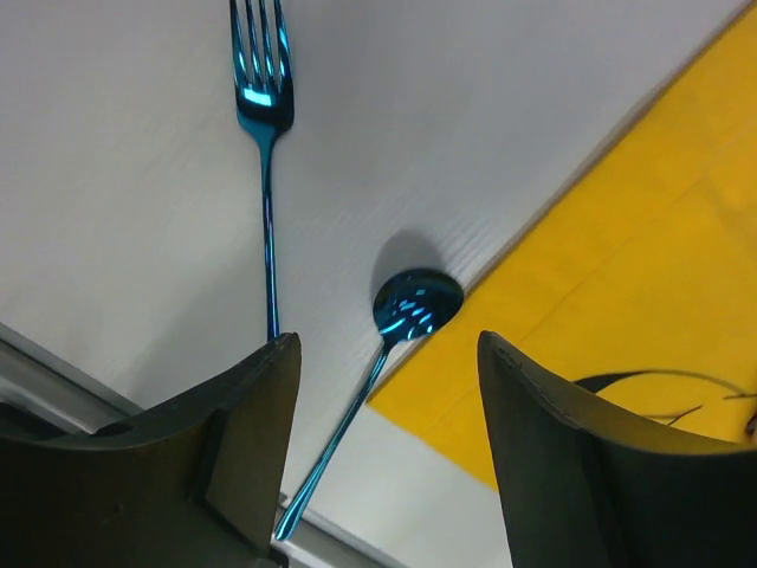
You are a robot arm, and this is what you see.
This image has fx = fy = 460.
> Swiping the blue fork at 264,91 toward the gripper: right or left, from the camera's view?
right
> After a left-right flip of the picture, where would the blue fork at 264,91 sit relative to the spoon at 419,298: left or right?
right
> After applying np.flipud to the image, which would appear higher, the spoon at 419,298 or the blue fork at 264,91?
the spoon
